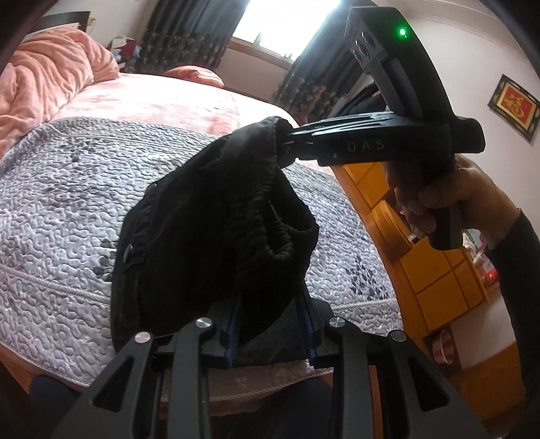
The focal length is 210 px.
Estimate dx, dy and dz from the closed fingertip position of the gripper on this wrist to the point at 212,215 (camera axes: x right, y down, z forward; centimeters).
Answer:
(-3.6, -4.4, 0.1)

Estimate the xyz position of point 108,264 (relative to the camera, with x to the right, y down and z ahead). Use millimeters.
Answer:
(-296, 63, 292)

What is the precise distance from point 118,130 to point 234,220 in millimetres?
719

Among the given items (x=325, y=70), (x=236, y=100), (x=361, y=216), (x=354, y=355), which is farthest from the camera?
(x=325, y=70)

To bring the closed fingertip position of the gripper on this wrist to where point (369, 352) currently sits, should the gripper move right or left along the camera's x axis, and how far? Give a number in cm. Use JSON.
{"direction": "right", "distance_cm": 4.3}

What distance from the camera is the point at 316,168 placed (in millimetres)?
984

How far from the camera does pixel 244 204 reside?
12.1 cm

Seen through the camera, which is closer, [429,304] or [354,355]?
[354,355]

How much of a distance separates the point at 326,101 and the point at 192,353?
12.934 feet

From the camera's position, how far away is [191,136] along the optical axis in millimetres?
673

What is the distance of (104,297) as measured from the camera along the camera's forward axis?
25.6 cm

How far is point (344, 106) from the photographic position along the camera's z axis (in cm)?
238.8

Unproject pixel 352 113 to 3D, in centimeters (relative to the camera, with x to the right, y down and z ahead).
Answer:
(108.5, -150.2, 221.1)

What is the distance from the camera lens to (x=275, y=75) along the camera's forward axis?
2.62 meters

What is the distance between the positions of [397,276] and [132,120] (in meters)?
2.08

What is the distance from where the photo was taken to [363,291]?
57.9 cm

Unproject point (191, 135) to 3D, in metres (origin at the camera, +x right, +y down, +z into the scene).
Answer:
(-0.285, -0.350, 0.673)

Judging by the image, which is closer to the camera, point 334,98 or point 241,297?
point 241,297

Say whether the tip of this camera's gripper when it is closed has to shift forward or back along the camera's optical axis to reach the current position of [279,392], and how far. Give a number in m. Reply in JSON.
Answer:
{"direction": "forward", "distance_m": 0.160}

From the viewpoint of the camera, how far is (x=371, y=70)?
90mm

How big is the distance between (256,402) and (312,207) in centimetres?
61.2

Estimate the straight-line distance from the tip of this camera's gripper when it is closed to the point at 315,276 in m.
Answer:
0.41

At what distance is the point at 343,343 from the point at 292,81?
11.652ft

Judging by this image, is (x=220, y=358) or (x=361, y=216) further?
(x=361, y=216)

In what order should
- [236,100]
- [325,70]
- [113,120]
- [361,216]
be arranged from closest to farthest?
[113,120] < [236,100] < [361,216] < [325,70]

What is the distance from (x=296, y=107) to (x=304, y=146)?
3.63 meters

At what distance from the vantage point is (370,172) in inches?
83.24
